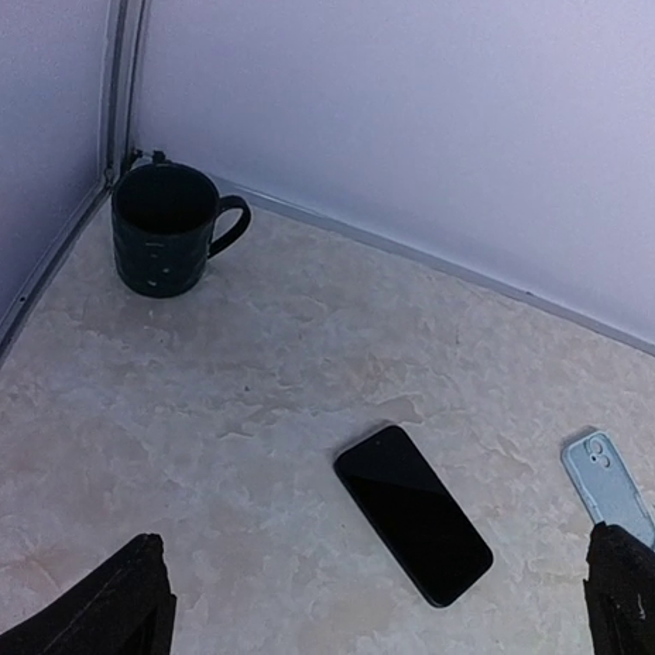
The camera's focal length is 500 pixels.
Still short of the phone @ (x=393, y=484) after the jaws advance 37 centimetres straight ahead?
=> nope
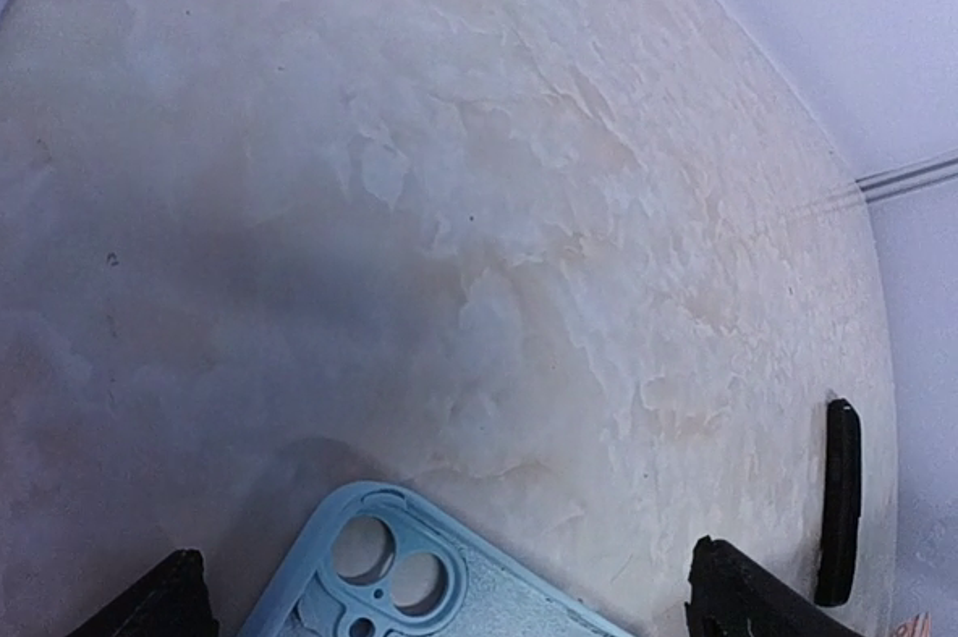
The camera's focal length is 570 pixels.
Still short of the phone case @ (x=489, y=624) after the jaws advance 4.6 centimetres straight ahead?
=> nope
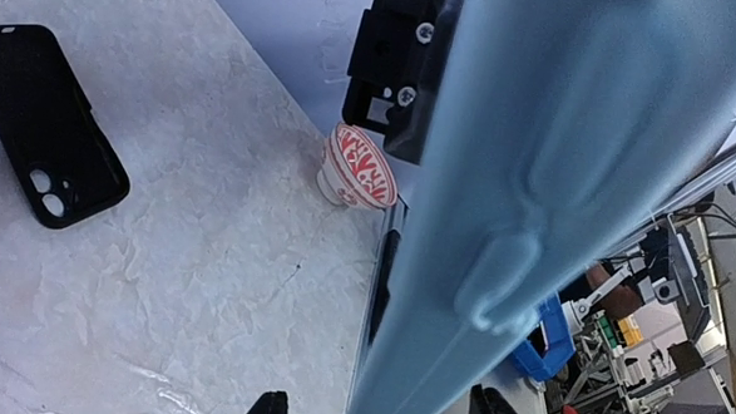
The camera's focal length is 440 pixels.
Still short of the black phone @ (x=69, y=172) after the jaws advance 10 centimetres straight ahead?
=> yep
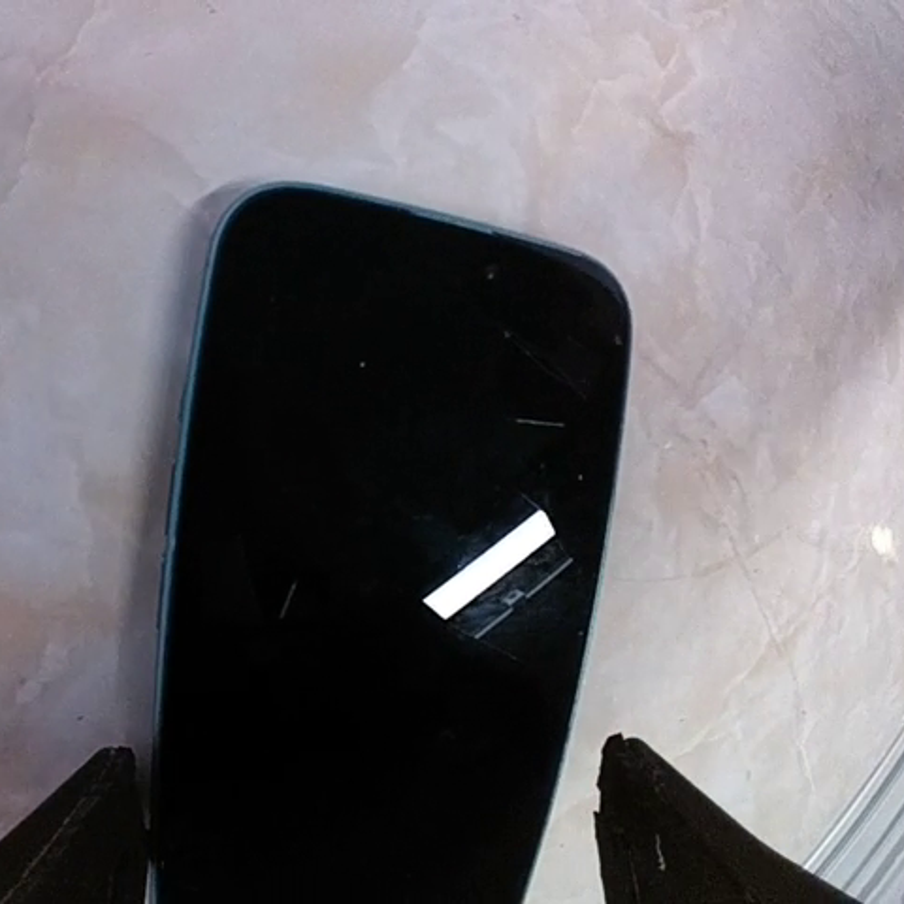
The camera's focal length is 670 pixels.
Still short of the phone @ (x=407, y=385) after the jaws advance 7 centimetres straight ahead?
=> nope
